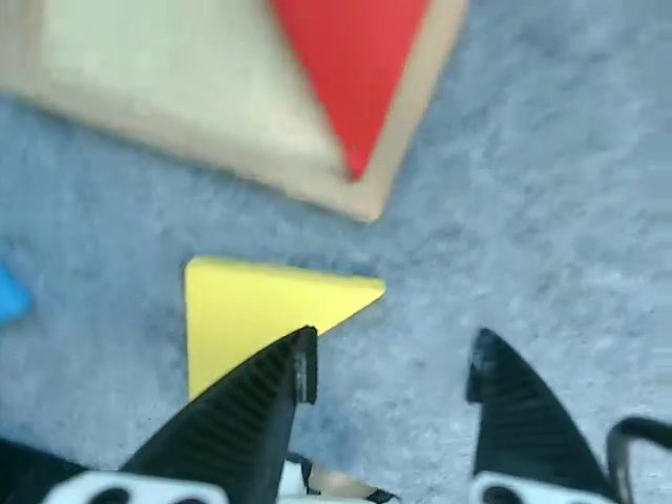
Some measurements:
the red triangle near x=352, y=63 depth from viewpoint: 13.5 centimeters
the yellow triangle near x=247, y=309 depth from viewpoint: 17.3 centimeters
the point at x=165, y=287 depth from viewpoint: 17.7 centimeters
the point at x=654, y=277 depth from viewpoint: 16.9 centimeters
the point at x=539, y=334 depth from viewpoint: 18.0 centimeters
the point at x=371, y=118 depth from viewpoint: 14.1 centimeters
